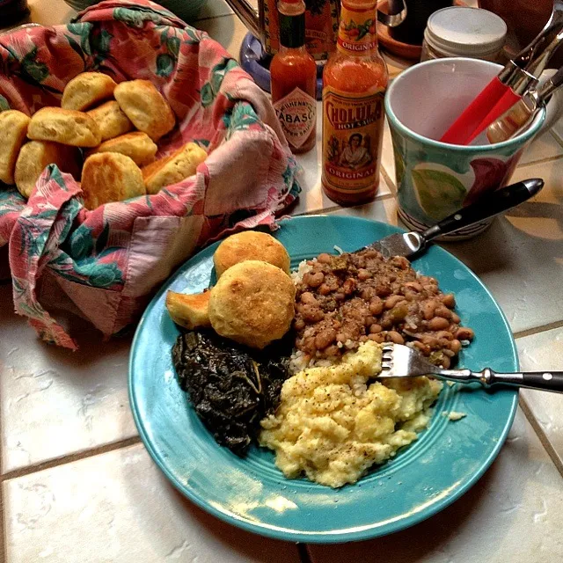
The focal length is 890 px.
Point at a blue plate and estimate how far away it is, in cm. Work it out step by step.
Position in the image: (306, 499)
Endpoints: (140, 427), (515, 401)
Size in pixels = √((515 - 140)² + (427 - 401)²) = 376 px
True size ≈ 24.6 cm
Distance = focal length · true size / size in pixels = 890 · 24.6 / 376 = 58.2 cm
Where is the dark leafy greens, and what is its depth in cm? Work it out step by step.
Position in the image: (230, 383)
Endpoints: (184, 332), (261, 418)
Size in pixels = √((261 - 184)² + (418 - 332)²) = 115 px
True size ≈ 7.9 cm
Distance = focal length · true size / size in pixels = 890 · 7.9 / 115 = 61.1 cm
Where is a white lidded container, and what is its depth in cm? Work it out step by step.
Position in the image: (464, 34)
Endpoints: (424, 35), (506, 32)
Size in pixels = √((506 - 424)² + (35 - 32)²) = 82 px
True size ≈ 7.1 cm
Distance = focal length · true size / size in pixels = 890 · 7.1 / 82 = 77.1 cm
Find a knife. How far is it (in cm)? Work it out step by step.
Position in the image: (459, 218)
Endpoints: (364, 248), (542, 183)
Size in pixels = √((542 - 364)² + (248 - 183)²) = 189 px
True size ≈ 14.5 cm
Distance = focal length · true size / size in pixels = 890 · 14.5 / 189 = 68.3 cm
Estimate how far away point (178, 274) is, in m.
0.675
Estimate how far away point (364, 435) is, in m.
0.583
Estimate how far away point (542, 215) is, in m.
0.760
